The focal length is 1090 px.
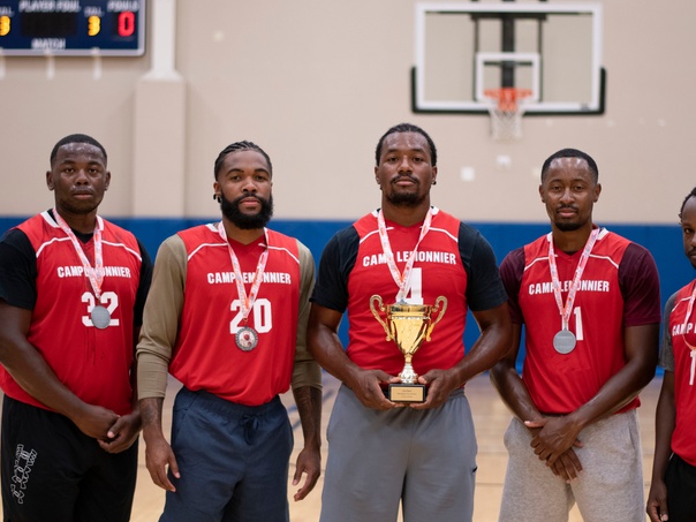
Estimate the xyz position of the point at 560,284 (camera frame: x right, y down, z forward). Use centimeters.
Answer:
(67, 7, 341)

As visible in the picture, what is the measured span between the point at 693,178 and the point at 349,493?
10.7 metres

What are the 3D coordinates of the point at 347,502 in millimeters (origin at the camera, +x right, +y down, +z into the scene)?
(-2, 722, 3229)

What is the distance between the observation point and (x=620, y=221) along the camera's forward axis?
13122 mm

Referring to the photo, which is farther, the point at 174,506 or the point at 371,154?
the point at 371,154

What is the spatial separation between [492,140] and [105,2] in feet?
16.5

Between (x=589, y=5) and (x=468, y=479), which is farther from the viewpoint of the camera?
(x=589, y=5)

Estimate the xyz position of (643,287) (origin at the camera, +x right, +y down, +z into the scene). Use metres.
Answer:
(0.92, 0.08, 3.36)

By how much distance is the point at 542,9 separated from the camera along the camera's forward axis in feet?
38.5

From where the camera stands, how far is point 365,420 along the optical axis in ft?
10.7

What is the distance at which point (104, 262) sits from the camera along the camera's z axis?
3441mm

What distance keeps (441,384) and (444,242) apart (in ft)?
1.49

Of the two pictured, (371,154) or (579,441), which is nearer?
(579,441)

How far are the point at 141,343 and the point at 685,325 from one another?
163 cm

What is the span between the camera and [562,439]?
3288mm

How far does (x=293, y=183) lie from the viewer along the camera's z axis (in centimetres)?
1353

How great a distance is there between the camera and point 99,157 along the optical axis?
3.49m

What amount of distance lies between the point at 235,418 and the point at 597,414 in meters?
1.10

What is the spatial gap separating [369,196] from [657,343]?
10.2 m

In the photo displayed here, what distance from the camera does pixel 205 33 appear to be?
44.6 ft

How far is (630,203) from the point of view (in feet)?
43.1
